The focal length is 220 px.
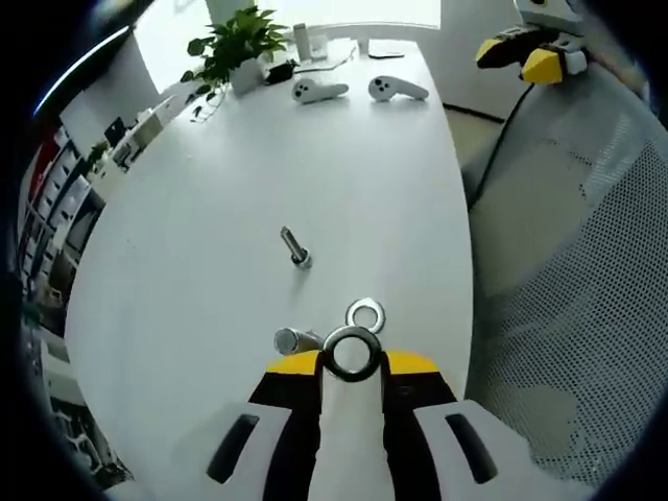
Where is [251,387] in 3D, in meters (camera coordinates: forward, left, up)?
(0.177, 0.097, -0.137)

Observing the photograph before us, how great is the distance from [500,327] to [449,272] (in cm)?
8.4

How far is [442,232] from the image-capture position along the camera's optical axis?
0.23 metres

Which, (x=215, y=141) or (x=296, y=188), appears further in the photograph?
(x=215, y=141)

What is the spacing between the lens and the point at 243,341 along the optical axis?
0.20 meters

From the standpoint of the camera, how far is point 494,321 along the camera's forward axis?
18.6 cm

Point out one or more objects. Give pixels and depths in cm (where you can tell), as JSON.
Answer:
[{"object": "table", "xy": [209, 188], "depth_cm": 32.7}, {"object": "washer", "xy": [352, 353], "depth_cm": 18.7}, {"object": "plant", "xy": [235, 42]}, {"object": "thick stud", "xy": [295, 340], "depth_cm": 13.4}, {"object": "thin stud", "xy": [295, 246], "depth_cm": 20.0}]

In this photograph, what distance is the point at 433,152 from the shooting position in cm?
29.8

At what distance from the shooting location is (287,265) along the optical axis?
9.29 inches

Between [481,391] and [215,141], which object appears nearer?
[481,391]

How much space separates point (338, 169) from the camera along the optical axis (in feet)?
0.98

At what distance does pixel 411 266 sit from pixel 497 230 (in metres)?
0.12

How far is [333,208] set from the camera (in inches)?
10.44

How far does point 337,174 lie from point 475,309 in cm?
24.3

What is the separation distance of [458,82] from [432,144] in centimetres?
182.7

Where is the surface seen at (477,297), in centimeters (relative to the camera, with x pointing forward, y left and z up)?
(20.8, -14.4, -5.0)

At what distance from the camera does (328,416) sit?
160 mm

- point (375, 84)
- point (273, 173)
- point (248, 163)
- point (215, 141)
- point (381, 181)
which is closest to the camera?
point (381, 181)
